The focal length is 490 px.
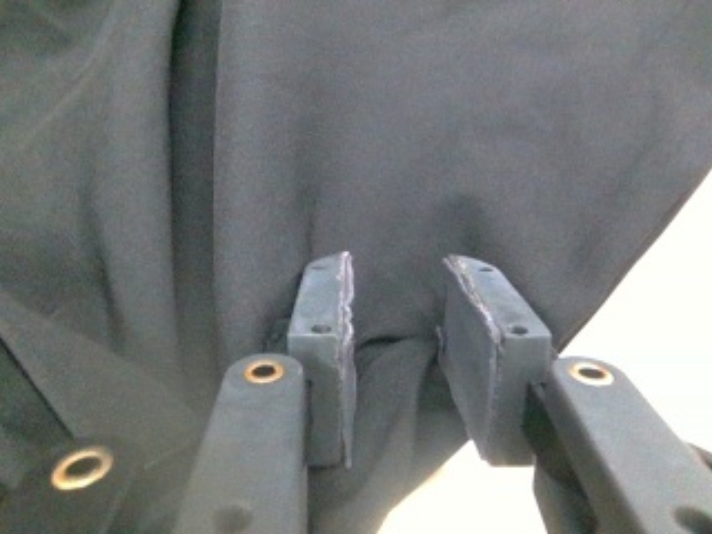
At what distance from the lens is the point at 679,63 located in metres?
0.16

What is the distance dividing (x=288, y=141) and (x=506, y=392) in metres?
0.09

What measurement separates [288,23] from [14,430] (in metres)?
0.13

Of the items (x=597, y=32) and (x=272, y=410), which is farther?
(x=597, y=32)

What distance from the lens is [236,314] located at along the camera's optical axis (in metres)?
0.12

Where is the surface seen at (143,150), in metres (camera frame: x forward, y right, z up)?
(0.132, -0.058, 0.032)

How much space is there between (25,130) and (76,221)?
0.03 metres

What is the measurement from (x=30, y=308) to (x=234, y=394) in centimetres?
9.7

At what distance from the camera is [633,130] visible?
0.492 ft

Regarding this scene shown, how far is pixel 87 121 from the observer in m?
0.14

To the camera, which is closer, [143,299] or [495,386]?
[495,386]

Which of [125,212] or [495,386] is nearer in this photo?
[495,386]

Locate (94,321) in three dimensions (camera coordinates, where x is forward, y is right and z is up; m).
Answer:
(0.132, -0.072, -0.015)

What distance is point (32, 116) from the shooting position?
0.13 m

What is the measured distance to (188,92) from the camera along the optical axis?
0.484 ft

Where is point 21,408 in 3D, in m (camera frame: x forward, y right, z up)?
(0.123, -0.086, -0.036)

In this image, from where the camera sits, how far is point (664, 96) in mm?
156

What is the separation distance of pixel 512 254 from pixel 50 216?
125 mm

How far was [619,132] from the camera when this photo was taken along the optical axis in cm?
14.9

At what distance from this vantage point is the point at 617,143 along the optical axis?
14.8 cm
